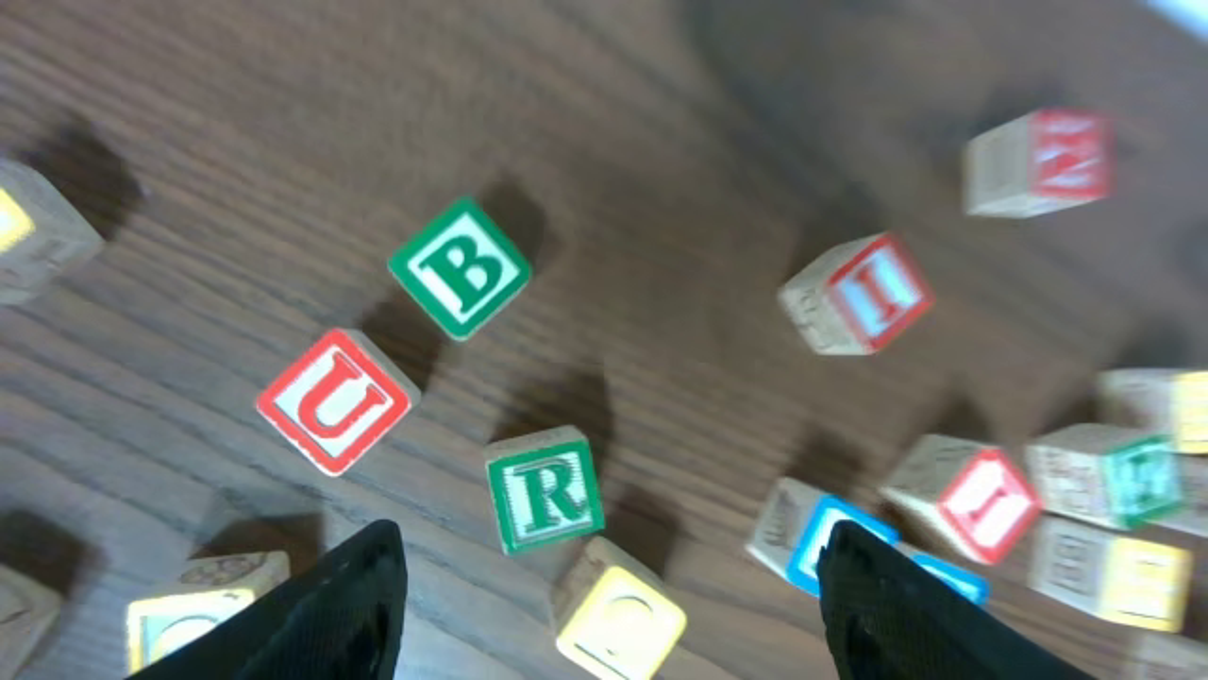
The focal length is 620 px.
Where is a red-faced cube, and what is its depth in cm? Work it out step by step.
Location: (342, 397)
Edge pixels: (298, 359), (378, 439)
Apparent span = sqrt((378 - 298)**2 + (439 - 359)**2) = 113 px
Actual span ~ 3.0 cm
Depth = focal length * actual span / apparent span = 620 * 3.0 / 113 = 16.5 cm
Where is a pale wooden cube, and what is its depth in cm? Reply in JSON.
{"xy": [219, 584], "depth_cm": 16.4}
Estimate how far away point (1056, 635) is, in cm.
24.6
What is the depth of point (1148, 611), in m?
0.218
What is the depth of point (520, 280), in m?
0.176
